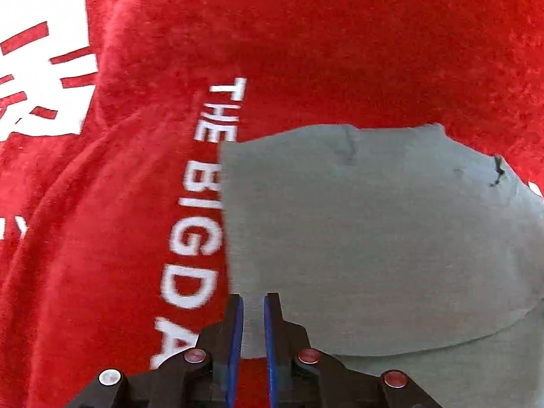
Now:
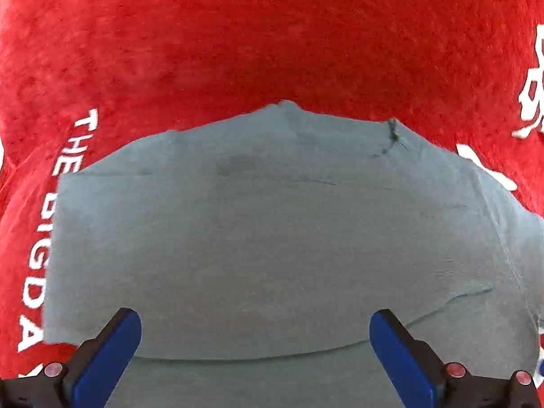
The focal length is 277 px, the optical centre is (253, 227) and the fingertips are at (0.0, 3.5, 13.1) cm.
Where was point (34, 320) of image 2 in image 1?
[189, 325]
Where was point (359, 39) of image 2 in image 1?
[504, 90]
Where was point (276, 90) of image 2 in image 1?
[434, 113]
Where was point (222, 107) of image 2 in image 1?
[386, 115]
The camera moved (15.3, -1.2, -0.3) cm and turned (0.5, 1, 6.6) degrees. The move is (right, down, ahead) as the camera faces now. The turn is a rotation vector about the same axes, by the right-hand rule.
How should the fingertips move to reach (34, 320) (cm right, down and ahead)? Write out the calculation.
Same point in image 1: (189, 325)
Lens distortion: too large to triangulate
Depth: about 17.5 cm
Right of the camera: about -19.2 cm
Down from the camera: about 8.1 cm
Offset = (right, down, depth) - fingertips = (-19.2, 8.1, 17.5) - (0.0, 3.5, 13.1) = (-19.2, 4.6, 4.4) cm
Between the fingers? no
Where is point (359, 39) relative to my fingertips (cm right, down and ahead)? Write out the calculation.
Same point in image 1: (504, 90)
Lens distortion: too large to triangulate
Depth: about 17.8 cm
Right of the camera: about 8.8 cm
Down from the camera: about -15.6 cm
Offset = (right, down, depth) - fingertips = (8.8, -15.6, 17.8) - (0.0, 3.5, 13.1) = (8.8, -19.1, 4.7) cm
Between the fingers? no
